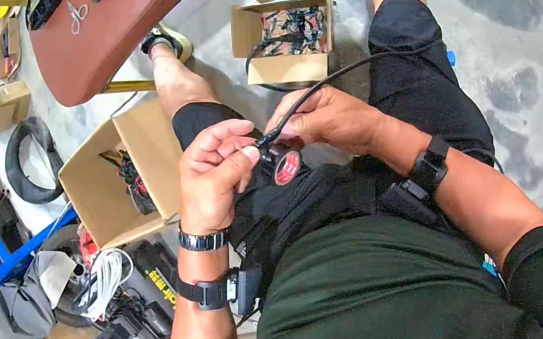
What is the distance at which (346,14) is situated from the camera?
0.66 metres

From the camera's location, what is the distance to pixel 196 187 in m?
0.28

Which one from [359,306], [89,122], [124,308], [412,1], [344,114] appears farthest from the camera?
[89,122]

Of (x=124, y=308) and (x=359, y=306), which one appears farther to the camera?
(x=124, y=308)

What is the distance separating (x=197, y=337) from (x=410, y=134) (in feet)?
1.13

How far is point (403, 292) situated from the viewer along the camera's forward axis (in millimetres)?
212

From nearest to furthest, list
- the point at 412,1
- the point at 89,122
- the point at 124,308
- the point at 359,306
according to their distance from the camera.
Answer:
the point at 359,306 → the point at 412,1 → the point at 124,308 → the point at 89,122

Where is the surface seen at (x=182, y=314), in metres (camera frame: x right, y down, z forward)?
(-0.112, 0.171, 0.296)

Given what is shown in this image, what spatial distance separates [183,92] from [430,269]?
57.6 cm

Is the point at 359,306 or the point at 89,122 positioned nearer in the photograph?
the point at 359,306

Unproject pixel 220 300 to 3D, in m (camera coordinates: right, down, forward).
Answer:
(-0.063, 0.156, 0.308)

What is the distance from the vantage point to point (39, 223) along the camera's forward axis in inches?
42.50

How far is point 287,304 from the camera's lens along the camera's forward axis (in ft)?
0.87

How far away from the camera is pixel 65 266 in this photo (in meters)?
1.09

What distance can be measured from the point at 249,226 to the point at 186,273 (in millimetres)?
177

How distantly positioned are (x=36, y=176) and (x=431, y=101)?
1.72m

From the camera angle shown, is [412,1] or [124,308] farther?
[124,308]

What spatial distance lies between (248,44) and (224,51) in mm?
171

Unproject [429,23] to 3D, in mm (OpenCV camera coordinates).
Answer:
(253, -258, 371)

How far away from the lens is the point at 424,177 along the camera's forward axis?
0.911 ft

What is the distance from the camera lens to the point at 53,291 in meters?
0.99

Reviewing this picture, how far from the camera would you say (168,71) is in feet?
2.08

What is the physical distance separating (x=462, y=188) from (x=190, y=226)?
29.6cm
